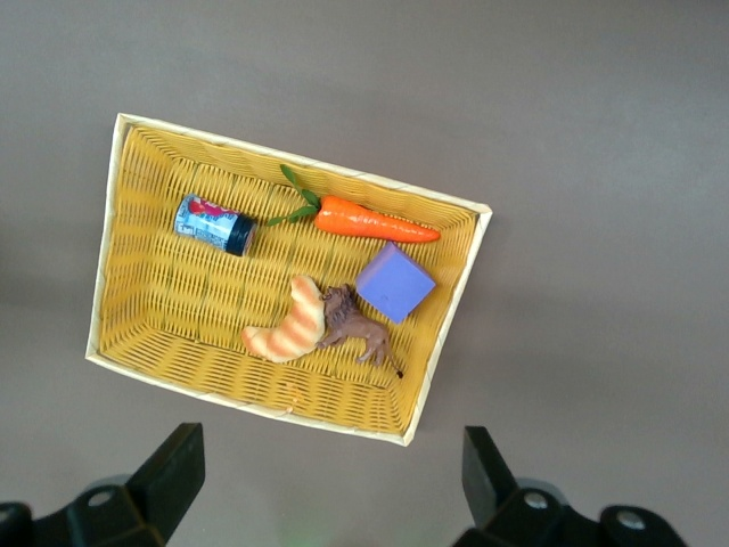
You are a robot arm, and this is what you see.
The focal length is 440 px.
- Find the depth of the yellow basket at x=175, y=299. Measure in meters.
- The depth of the yellow basket at x=175, y=299 is 0.543 meters.
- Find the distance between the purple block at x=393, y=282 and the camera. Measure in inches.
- The purple block at x=393, y=282 appears at a camera distance of 18.6 inches.
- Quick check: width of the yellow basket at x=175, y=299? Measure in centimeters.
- The yellow basket at x=175, y=299 measures 37.9 centimeters across.
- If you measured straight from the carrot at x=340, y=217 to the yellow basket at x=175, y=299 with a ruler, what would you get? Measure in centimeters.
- The real-world distance between the carrot at x=340, y=217 and the yellow basket at x=175, y=299 is approximately 23.4 centimeters.
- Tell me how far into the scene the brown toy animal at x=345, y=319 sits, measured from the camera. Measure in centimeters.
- Relative to the camera, the brown toy animal at x=345, y=319 sits at a depth of 51.7 centimeters.
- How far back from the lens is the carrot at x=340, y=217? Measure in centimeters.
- The camera sees the carrot at x=340, y=217 at a depth of 48.4 centimeters.
